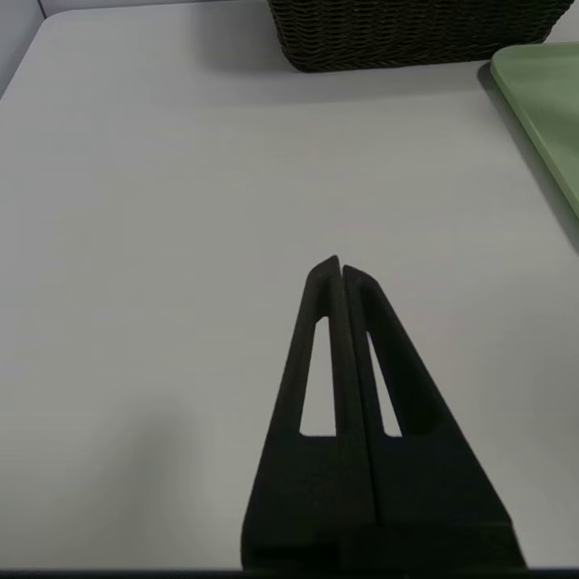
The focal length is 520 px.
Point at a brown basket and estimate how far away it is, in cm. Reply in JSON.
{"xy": [342, 34], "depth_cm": 42.4}
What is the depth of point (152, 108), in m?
0.431
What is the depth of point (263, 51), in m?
0.488
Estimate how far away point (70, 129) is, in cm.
41.6
